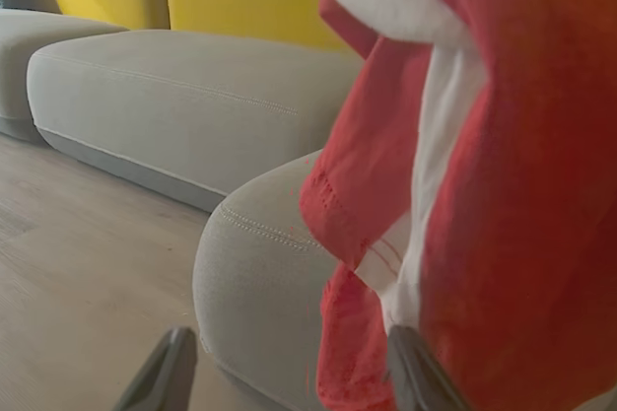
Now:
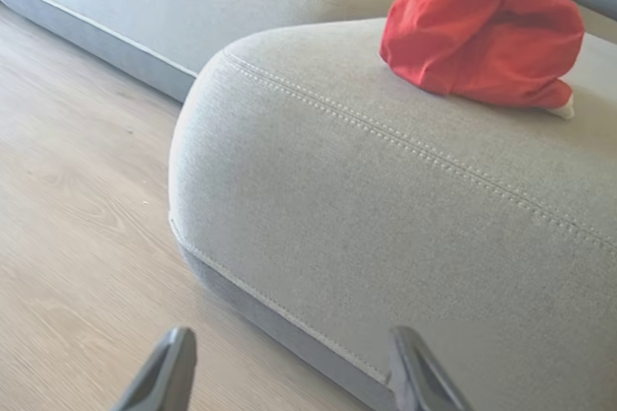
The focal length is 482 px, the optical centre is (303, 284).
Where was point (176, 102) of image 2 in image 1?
[208, 213]
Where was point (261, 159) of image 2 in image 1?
[259, 291]
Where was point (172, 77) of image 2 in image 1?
[201, 195]
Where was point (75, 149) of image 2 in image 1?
[124, 274]
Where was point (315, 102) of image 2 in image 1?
[294, 241]
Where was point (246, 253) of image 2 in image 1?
[262, 366]
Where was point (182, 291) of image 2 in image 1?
[221, 394]
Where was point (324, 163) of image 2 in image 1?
[308, 291]
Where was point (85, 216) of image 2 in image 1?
[135, 336]
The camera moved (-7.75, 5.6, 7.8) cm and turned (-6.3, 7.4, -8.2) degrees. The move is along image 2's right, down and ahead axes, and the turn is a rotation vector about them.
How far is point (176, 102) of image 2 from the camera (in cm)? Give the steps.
Match in image 1: (208, 213)
Lens distortion: small
Without the rotation = (208, 213) rotated by (6.3, -7.4, 8.2) degrees = (154, 136)
Parallax in y = 136 − 102 = 34 px
Pixels from centre = 136 − 284 = -148 px
Depth = (focal length × move down − pixels from centre × move ahead) / parallax = (482 × 5.6 − (-148) × 7.8) / 34 = (2699.2 − (-1154.4)) / 34 = 3853.6 / 34 = 113.3 cm
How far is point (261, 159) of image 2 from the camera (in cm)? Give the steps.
Match in image 1: (259, 291)
Lens distortion: small
Without the rotation = (259, 291) rotated by (6.3, -7.4, 8.2) degrees = (198, 226)
Parallax in y = 226 − 159 = 67 px
Pixels from centre = 226 − 284 = -58 px
Depth = (focal length × move down − pixels from centre × move ahead) / parallax = (482 × 5.6 − (-58) × 7.8) / 67 = (2699.2 − (-452.4)) / 67 = 3151.6 / 67 = 47.0 cm
